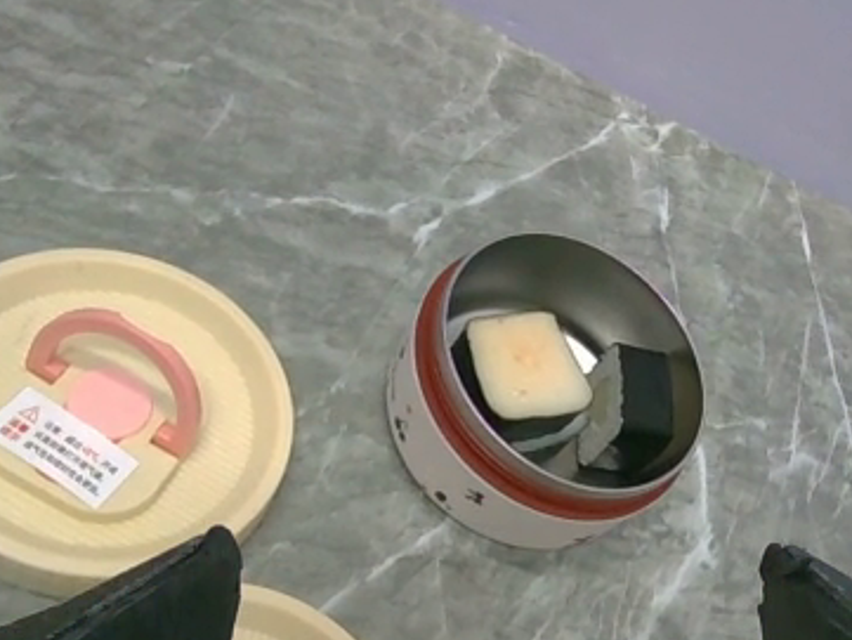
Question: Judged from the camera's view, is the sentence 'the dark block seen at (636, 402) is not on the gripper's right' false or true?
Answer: False.

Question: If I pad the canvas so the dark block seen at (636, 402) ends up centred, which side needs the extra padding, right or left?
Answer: Right.

